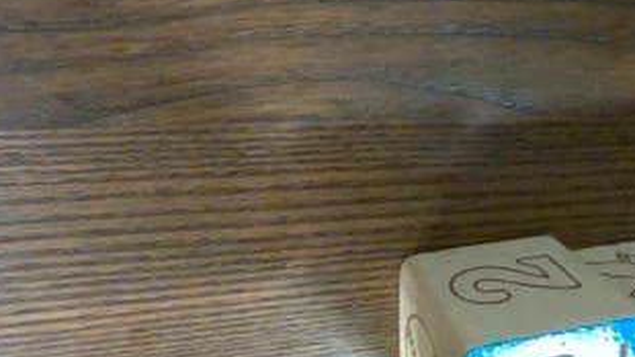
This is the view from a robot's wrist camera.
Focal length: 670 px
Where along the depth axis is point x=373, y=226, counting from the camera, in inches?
about 4.5in

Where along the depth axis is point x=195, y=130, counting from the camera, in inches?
about 4.1in

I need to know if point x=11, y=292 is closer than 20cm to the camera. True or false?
true

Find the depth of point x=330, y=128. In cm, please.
about 10.7cm

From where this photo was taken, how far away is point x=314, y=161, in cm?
about 10.8cm

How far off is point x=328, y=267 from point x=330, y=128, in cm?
about 2.4cm

